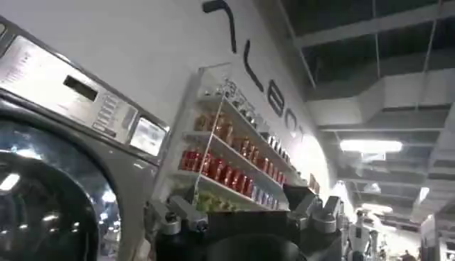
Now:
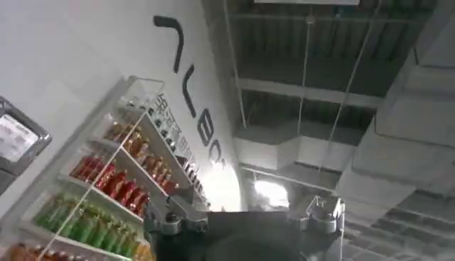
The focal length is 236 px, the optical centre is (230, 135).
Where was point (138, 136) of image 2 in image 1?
[223, 121]
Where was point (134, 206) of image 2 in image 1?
[235, 184]
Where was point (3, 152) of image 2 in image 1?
[147, 148]
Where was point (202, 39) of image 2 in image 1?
[249, 10]
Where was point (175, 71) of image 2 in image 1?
[234, 52]
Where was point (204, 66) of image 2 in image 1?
[258, 36]
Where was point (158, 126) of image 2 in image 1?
[237, 107]
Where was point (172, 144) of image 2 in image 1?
[252, 121]
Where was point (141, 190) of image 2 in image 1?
[237, 170]
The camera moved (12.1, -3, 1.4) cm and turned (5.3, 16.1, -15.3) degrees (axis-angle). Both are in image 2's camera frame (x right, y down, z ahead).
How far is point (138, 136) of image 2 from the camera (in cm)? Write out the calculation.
In image 1: (223, 121)
Lens distortion: small
With the camera's turn undone = (223, 121) rotated by (-5.3, -16.1, 15.3) degrees = (156, 132)
Shift in x = 156 - 138 = 18 px
Pixels from centre = 156 - 230 = -74 px
Depth = (focal length × move right - pixels from centre × move ahead) / shift = (236 × 12.1 - (-74) × 1.4) / 18 = (2855.6 - (-103.6)) / 18 = 2959.2 / 18 = 164.4 cm
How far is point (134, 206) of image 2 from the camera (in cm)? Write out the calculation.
In image 1: (235, 184)
Lens distortion: small
With the camera's turn undone = (235, 184) rotated by (-5.3, -16.1, 15.3) degrees = (150, 200)
Shift in x = 150 - 134 = 16 px
Pixels from centre = 150 - 230 = -80 px
Depth = (focal length × move right - pixels from centre × move ahead) / shift = (236 × 12.1 - (-80) × 1.4) / 16 = (2855.6 - (-112)) / 16 = 2967.6 / 16 = 185.5 cm
